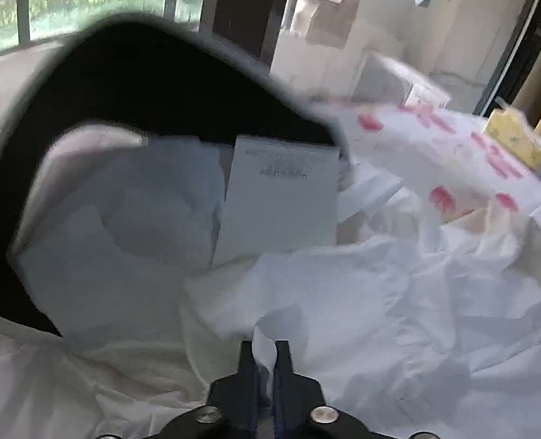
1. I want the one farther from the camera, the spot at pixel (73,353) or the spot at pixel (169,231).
The spot at pixel (169,231) is farther.
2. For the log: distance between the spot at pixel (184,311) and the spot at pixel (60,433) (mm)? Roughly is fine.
74 mm
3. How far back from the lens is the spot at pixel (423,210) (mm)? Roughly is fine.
That's 202 mm.
